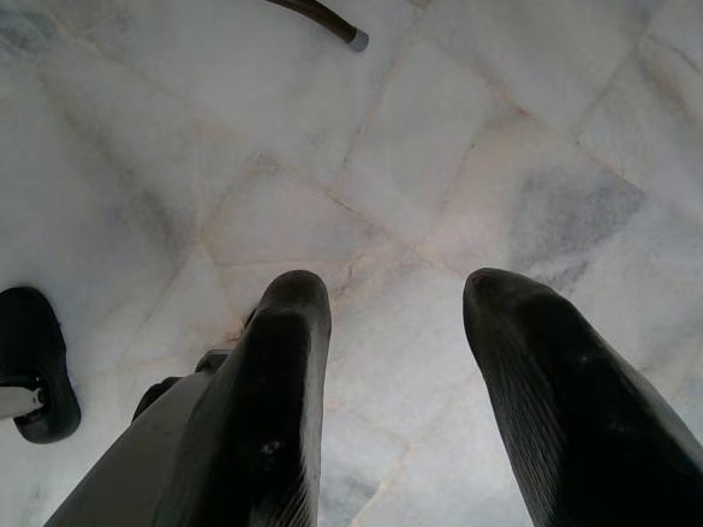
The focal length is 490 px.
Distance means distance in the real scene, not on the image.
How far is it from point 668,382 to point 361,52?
2.101 ft

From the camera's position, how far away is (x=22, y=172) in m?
0.61

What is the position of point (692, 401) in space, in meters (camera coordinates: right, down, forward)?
(0.490, 0.198, 0.704)

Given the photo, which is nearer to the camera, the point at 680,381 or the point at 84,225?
the point at 84,225

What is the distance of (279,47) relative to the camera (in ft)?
2.13

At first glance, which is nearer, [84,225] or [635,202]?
[84,225]

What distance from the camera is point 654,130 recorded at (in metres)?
0.71

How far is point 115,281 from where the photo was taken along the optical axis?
62.3 centimetres

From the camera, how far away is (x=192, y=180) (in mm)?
636

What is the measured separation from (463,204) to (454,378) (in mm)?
239

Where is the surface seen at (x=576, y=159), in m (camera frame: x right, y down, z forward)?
(0.321, -0.150, 0.692)

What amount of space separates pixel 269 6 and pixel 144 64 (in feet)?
0.61

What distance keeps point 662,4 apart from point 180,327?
833mm

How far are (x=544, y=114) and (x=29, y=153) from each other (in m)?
0.70

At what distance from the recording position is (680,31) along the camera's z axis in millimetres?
717

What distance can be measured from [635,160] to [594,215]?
0.343ft

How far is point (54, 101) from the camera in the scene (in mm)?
621

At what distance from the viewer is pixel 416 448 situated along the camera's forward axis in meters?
0.66

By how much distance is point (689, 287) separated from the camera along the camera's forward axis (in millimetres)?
707

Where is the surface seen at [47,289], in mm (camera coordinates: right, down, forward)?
(-388, 34, 614)
